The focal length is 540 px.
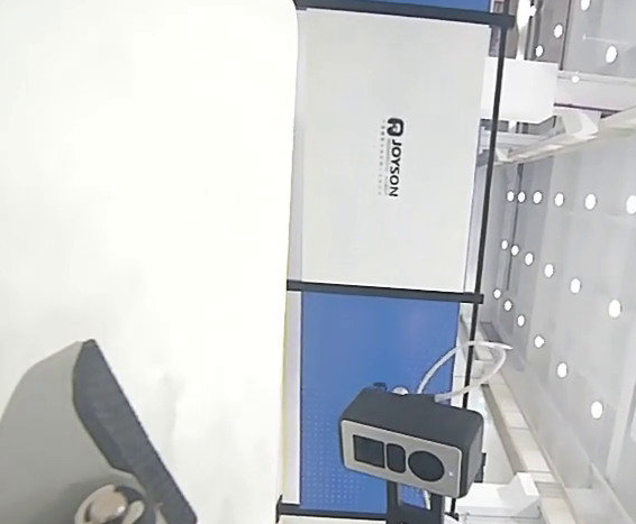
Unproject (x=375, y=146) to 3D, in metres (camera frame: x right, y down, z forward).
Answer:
(0.302, -0.589, 2.891)

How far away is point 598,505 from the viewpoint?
5659mm

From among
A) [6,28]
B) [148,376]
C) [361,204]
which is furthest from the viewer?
[361,204]

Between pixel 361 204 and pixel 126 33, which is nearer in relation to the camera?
pixel 126 33

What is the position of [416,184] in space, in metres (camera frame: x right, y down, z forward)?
(0.513, -0.406, 2.876)

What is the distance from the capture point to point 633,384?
5.500m

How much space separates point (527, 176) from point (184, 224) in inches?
284.10

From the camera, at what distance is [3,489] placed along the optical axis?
89 mm

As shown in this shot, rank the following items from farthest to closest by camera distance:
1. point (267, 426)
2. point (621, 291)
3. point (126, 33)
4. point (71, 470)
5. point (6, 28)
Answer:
point (621, 291) > point (267, 426) > point (126, 33) > point (6, 28) > point (71, 470)

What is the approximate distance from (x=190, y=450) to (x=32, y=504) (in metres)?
0.260

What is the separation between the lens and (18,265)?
0.184 meters

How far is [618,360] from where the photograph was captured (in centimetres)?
584.7

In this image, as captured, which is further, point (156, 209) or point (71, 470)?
point (156, 209)

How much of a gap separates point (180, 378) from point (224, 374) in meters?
0.078

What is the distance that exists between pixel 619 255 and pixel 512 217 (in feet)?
4.861

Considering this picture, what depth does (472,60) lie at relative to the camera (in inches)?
108.60

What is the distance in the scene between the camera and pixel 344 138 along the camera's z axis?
2.916m

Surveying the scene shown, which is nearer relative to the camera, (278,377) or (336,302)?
(278,377)

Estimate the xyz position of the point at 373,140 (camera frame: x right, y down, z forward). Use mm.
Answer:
(290, -616, 2888)

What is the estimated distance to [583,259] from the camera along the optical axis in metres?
6.553

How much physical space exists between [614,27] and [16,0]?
23.457 feet

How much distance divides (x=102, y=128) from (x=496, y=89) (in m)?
2.873

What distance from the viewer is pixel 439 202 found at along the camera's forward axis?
286.9 centimetres
